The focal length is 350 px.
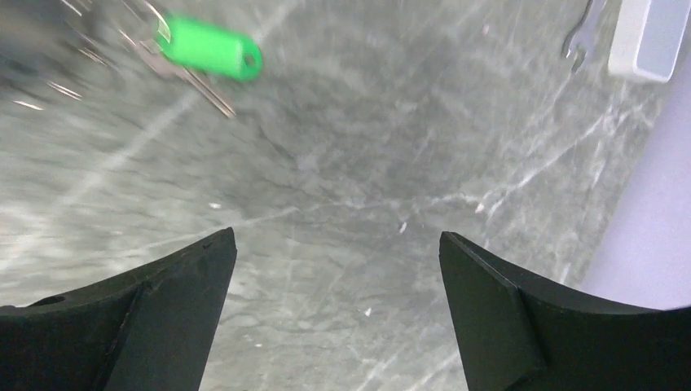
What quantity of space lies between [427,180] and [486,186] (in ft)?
0.201

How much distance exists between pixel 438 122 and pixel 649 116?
28.4cm

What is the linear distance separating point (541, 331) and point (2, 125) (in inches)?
8.23

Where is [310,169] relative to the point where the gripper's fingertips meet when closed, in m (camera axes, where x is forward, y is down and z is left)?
(0.065, -0.033, 0.019)

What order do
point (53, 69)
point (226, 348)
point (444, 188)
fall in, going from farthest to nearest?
1. point (444, 188)
2. point (226, 348)
3. point (53, 69)

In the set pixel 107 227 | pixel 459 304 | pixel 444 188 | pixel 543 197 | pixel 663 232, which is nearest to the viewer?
pixel 459 304

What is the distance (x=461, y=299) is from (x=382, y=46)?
0.528 ft

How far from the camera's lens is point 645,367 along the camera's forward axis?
0.050 meters

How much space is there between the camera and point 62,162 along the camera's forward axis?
15.9 cm

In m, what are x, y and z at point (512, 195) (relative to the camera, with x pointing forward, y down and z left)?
(0.300, 0.001, -0.136)

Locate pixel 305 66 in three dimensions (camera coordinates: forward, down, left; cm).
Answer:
(19.9, -7.2, 2.6)

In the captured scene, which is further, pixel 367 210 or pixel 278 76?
pixel 367 210

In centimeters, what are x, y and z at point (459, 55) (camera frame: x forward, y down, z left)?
(24.5, -9.6, -7.5)

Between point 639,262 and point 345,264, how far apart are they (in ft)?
1.189

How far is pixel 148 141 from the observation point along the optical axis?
173mm

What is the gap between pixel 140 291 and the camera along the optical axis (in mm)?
85

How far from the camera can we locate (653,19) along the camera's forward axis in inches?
12.01

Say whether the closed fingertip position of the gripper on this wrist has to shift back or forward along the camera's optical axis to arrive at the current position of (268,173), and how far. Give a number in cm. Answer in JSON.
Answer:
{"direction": "forward", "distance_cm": 5.4}

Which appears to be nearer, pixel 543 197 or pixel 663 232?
pixel 543 197

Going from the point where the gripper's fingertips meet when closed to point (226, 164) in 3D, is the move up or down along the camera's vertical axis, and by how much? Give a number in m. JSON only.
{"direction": "up", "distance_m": 0.035}

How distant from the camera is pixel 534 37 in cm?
27.3

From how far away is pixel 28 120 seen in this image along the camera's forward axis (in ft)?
0.496

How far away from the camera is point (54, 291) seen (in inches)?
6.64

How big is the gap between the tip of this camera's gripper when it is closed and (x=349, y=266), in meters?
0.098

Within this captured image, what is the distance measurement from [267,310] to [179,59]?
5.93 inches

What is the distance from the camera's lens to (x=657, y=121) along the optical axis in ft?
1.247

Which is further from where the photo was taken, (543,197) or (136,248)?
(543,197)
